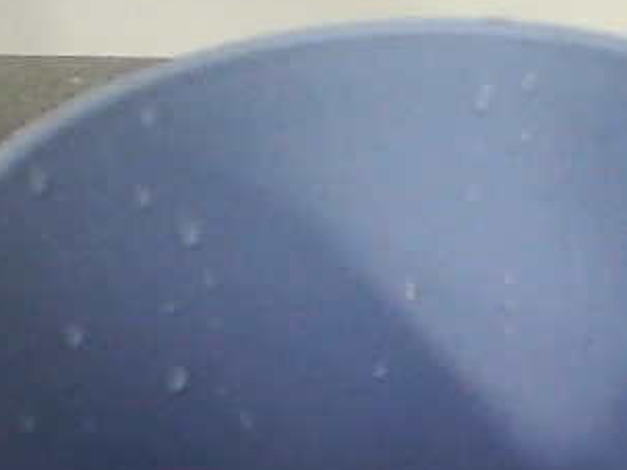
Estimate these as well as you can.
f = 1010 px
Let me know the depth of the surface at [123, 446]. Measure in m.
Around 0.115 metres.
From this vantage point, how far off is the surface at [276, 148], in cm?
13.1 centimetres.
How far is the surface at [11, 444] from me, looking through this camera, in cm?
Around 9.7 centimetres.
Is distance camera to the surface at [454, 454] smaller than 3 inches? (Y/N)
N
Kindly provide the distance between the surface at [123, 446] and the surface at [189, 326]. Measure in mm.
It comes to 17 millimetres.
